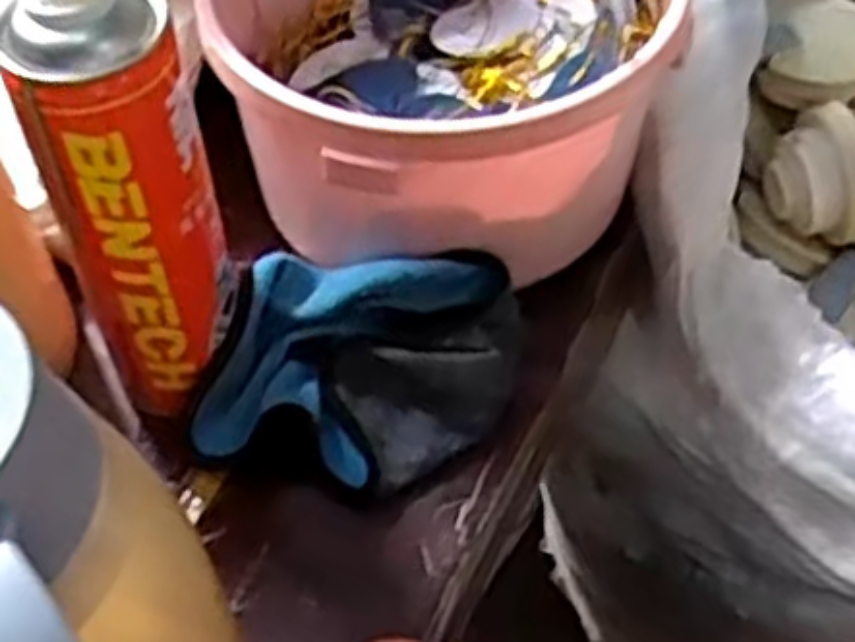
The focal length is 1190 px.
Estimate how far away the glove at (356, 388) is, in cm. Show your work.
Endpoints: (204, 379), (516, 377)
Physical size ≈ 14.4 cm
Size in pixels = √((516 − 204)² + (379 − 377)²) = 312 px
Depth = focal length × physical size ÷ size in pixels = 1190 × 14.4 ÷ 312 = 54.9 cm
